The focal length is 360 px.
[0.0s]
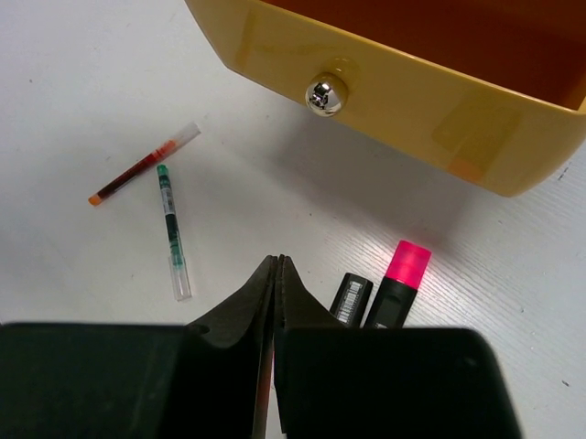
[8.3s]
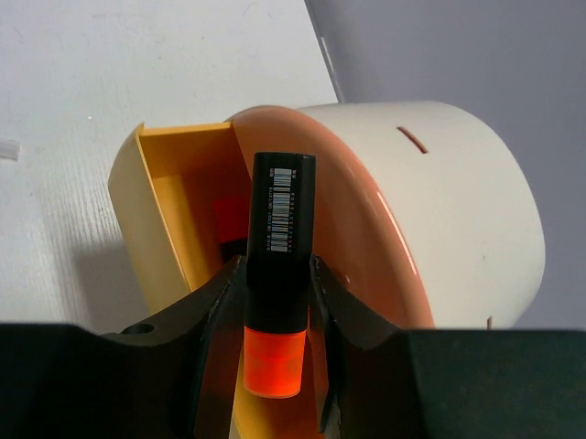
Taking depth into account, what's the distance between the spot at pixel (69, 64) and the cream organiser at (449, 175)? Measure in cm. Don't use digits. thirty-six centimetres
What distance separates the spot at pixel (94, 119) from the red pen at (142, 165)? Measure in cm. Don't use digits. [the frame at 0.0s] eleven centimetres
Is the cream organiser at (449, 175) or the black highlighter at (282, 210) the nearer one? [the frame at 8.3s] the black highlighter
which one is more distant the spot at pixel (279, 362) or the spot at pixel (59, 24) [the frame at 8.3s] the spot at pixel (59, 24)
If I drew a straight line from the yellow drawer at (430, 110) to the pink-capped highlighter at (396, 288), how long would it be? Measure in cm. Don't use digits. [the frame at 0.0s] fifteen centimetres
